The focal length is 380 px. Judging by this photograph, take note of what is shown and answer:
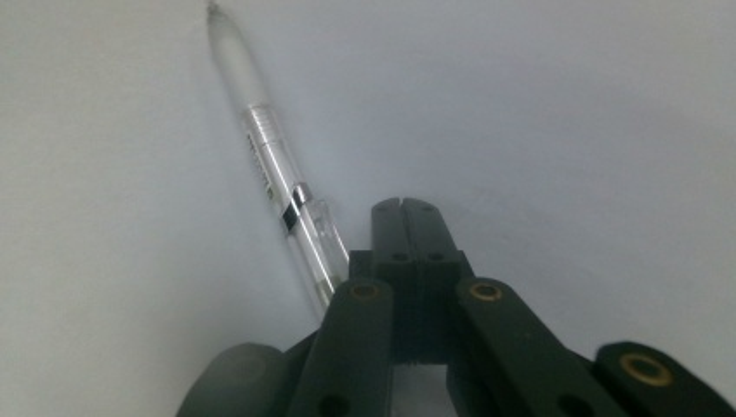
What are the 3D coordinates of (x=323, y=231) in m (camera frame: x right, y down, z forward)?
(-0.013, 0.007, 0.111)

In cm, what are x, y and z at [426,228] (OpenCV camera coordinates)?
(1.3, 0.5, 8.5)

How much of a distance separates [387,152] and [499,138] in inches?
1.48

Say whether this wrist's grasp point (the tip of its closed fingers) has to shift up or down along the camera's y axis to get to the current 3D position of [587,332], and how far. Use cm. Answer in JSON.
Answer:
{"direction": "down", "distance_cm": 2.8}

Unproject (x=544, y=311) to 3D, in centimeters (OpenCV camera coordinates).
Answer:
(5.0, 3.0, 10.7)

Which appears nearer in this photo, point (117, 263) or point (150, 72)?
point (117, 263)

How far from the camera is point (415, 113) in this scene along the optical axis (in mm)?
128

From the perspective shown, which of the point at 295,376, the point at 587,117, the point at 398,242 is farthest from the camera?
the point at 587,117

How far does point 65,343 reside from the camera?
0.333ft

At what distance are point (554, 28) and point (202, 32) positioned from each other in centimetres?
13.1

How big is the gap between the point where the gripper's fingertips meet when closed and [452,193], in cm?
2.2

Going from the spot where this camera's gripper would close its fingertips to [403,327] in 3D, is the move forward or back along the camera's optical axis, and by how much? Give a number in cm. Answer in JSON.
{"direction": "back", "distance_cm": 3.5}

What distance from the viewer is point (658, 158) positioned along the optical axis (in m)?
0.124

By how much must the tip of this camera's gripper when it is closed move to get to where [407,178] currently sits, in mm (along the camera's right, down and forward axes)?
(4, -16, 7)

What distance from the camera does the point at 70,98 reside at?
127 mm

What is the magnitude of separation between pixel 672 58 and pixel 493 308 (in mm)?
137

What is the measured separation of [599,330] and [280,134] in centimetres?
11.2

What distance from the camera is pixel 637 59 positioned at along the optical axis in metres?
0.138

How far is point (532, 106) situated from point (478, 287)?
85 millimetres

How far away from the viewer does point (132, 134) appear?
123 mm

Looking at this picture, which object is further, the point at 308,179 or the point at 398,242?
the point at 308,179

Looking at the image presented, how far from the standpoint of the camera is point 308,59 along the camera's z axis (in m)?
0.134

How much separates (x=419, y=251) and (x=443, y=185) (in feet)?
0.152

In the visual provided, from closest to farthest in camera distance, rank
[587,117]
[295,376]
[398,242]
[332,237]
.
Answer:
[295,376] < [398,242] < [332,237] < [587,117]

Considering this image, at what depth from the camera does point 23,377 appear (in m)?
0.099

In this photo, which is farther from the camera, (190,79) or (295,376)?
(190,79)

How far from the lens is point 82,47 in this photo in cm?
13.4
